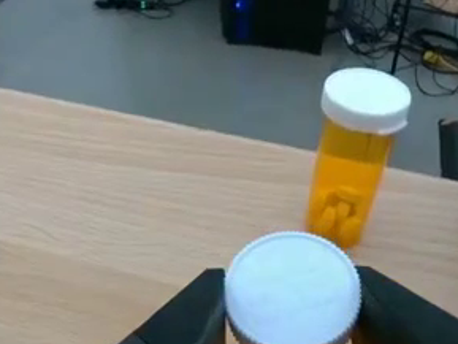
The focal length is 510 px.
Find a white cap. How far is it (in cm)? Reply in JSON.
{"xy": [290, 275], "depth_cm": 9.6}
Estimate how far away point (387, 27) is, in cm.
250.4
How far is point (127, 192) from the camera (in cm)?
20.3
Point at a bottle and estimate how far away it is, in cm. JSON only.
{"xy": [365, 99], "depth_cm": 15.3}
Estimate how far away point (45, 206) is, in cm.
19.6
